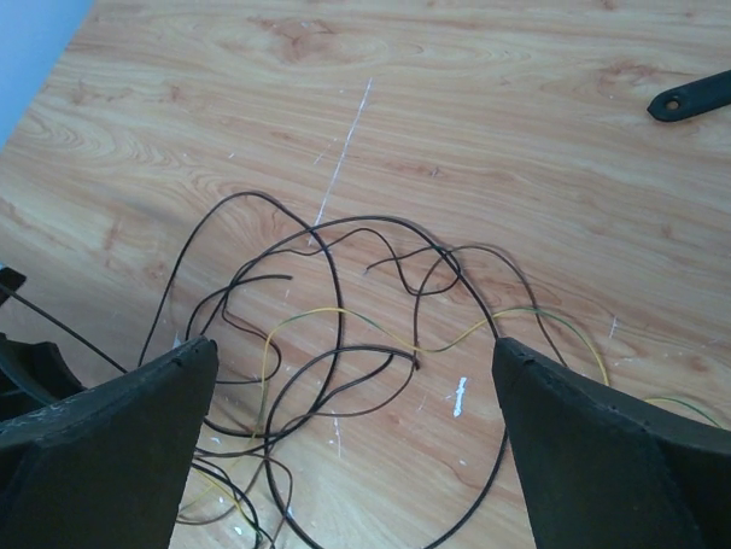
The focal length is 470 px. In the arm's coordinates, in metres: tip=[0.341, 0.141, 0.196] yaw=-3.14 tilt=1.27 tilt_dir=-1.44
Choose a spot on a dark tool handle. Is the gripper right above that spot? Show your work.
Dark tool handle: at (723, 89)
Going straight down, the gripper lands at: (452, 412)
Error right in the picture ≈ 0.190 m
Error up in the picture ≈ 0.192 m
Picture right, in the arm's axes = (cos(yaw), sin(yaw)) = (cos(-3.14), sin(-3.14)) = (-1.000, -0.002)
Picture up, in the arm's axes = (-sin(yaw), cos(yaw)) = (0.002, -1.000)
Move = error right × picture right + error up × picture up = 0.190 × (-1.000, -0.002) + 0.192 × (0.002, -1.000) = (-0.190, -0.192) m
Target = tip + move = (0.341, 0.141) + (-0.190, -0.192) = (0.151, -0.051) m
Length of the move = √((-0.190)² + (-0.192)²) = 0.270 m
Lined up (within 0.02 m)? 0.270 ≥ 0.02, so no
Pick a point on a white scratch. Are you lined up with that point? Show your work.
White scratch: at (462, 383)
Going straight down, the gripper lands at: (452, 412)
Error right in the picture ≈ 0.007 m
Error up in the picture ≈ 0.019 m
Picture right, in the arm's axes = (cos(yaw), sin(yaw)) = (cos(-3.14), sin(-3.14)) = (-1.000, -0.002)
Picture up, in the arm's axes = (-sin(yaw), cos(yaw)) = (0.002, -1.000)
Move = error right × picture right + error up × picture up = 0.007 × (-1.000, -0.002) + 0.019 × (0.002, -1.000) = (-0.007, -0.019) m
Target = tip + move = (0.341, 0.141) + (-0.007, -0.019) = (0.334, 0.122) m
Length of the move = √((-0.007)² + (-0.019)²) = 0.02025 m
Lined up (within 0.02 m)? 0.02025 ≥ 0.02, so no
